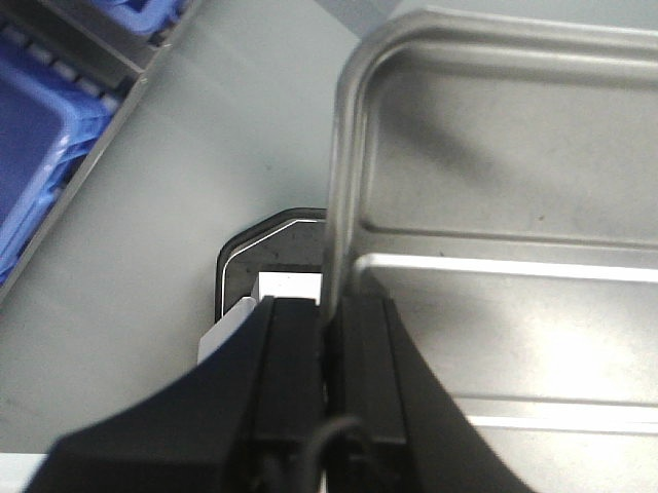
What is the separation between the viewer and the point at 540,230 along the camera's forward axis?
128mm

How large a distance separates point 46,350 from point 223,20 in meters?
0.707

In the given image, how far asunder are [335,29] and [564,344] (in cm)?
104.7

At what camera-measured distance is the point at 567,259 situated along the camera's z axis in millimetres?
129

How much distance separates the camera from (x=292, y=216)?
831 mm

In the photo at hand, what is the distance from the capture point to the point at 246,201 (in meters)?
1.004

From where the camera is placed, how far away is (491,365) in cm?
13.6

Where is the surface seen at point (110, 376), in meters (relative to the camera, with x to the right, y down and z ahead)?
(-0.393, 0.292, 0.973)

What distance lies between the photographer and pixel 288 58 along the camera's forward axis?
3.322 feet

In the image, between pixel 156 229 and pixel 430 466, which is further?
pixel 156 229

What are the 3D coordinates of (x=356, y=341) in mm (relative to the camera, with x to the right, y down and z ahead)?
(8, 23, 98)

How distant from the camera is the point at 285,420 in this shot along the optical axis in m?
0.079

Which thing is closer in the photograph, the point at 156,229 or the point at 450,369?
the point at 450,369

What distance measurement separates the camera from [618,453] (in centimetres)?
15.7

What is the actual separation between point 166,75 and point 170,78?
13mm

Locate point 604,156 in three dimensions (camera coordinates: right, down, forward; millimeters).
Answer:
(74, -17, 131)

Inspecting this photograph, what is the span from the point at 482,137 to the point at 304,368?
7.4 cm

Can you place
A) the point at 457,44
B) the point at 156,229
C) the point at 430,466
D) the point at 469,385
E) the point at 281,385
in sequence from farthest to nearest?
the point at 156,229
the point at 469,385
the point at 457,44
the point at 281,385
the point at 430,466

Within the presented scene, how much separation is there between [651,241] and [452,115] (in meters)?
0.065

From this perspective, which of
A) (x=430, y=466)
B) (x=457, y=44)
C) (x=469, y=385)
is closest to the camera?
(x=430, y=466)

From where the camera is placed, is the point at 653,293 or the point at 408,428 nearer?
the point at 408,428

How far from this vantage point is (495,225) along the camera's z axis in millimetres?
128

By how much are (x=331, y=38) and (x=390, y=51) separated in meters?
1.027
